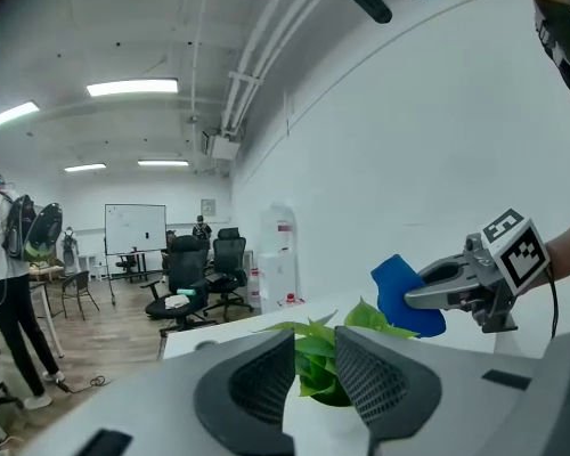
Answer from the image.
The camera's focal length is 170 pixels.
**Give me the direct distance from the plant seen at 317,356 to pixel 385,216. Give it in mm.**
about 793 millimetres

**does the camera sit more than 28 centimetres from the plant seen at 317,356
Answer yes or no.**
no

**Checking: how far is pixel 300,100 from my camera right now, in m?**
about 1.541 metres

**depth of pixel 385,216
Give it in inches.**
about 29.9 inches

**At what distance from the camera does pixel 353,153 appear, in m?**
about 0.960 metres

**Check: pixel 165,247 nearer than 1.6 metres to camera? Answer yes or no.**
no

